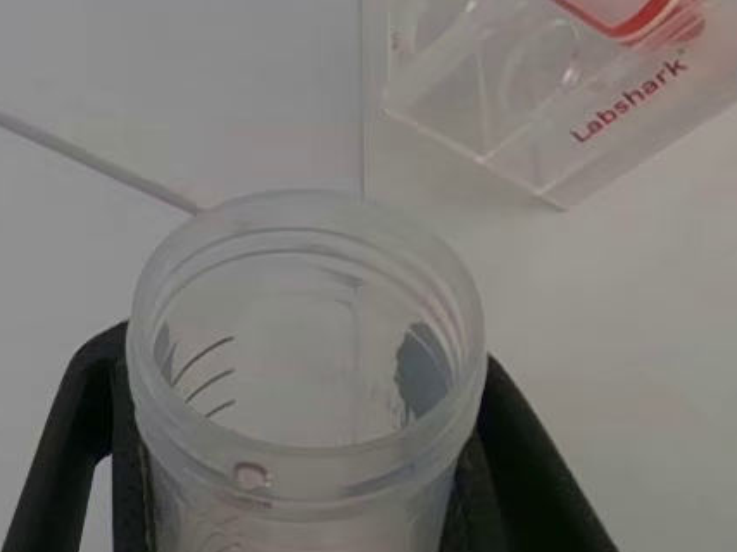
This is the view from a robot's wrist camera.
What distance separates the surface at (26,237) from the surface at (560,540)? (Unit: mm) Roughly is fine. Roughly 283 millimeters
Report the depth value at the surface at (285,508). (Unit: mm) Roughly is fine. Roughly 99 millimeters
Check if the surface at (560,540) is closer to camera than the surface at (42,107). Yep
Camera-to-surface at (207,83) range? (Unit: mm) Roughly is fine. Roughly 433 millimeters
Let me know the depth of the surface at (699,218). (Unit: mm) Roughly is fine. Roughly 340 millimeters
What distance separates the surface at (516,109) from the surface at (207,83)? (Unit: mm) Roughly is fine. Roughly 143 millimeters
